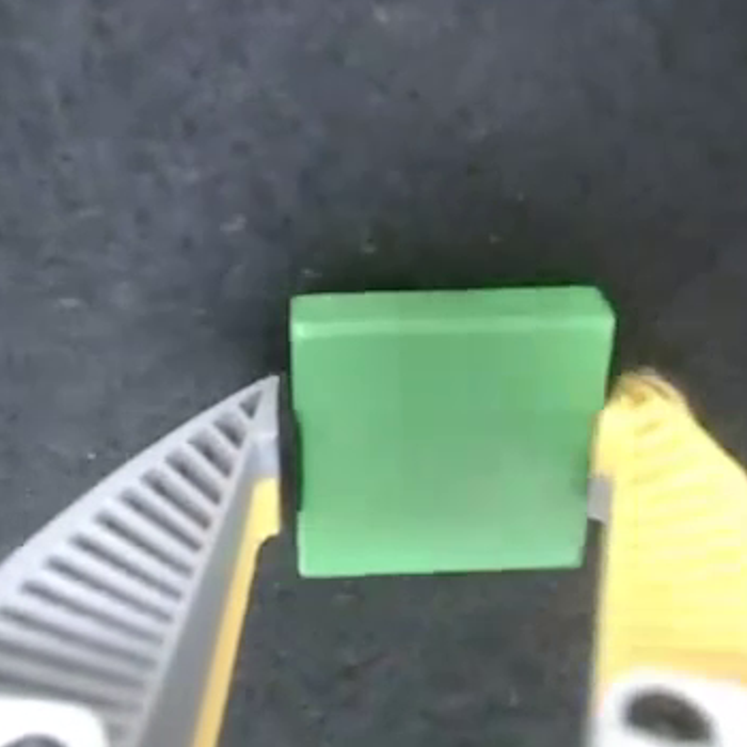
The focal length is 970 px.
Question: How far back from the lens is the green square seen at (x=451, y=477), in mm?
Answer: approximately 112 millimetres

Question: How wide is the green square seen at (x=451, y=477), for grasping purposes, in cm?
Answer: approximately 3.3 centimetres

